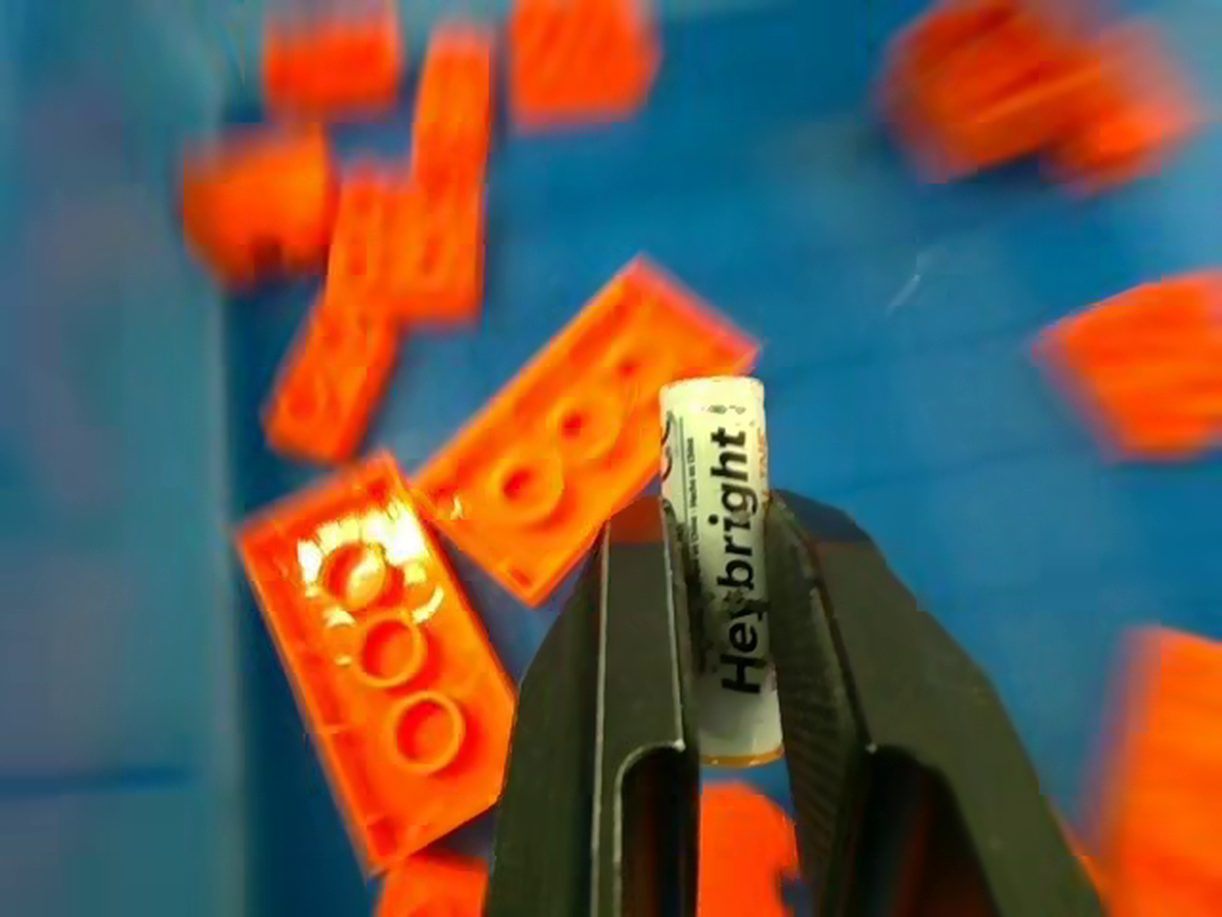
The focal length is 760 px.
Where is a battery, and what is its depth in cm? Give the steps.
Pixel: (724, 553)
Opposite edges: (709, 379), (728, 762)
Size in pixels = √((728 - 709)² + (762 - 379)²) = 383 px
Actual size ≈ 4.8 cm
Distance = focal length · actual size / size in pixels = 760 · 4.8 / 383 = 9.5 cm
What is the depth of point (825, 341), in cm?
16.9
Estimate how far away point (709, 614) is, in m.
0.09
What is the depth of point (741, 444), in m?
0.10
